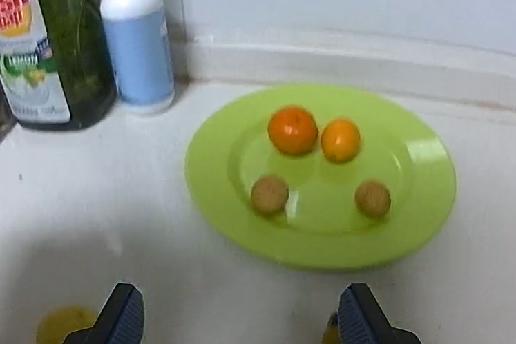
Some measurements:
> Who is nearer to the camera, the green plate seen at (321, 230) or the white-blue pump bottle seen at (132, 12)? Answer in a sentence.
In this photo, of the green plate seen at (321, 230) and the white-blue pump bottle seen at (132, 12), the one closer to the camera is the green plate.
> Would you mind estimating how wide the smoother orange fruit seen at (294, 130) is in centimetres? Answer in a sentence.
Measured across, the smoother orange fruit seen at (294, 130) comes to 4.0 cm.
> For this image, determine the depth of the smoother orange fruit seen at (294, 130). Use centimetres. Answer in a sentence.
In camera coordinates, the smoother orange fruit seen at (294, 130) has a depth of 34.1 cm.
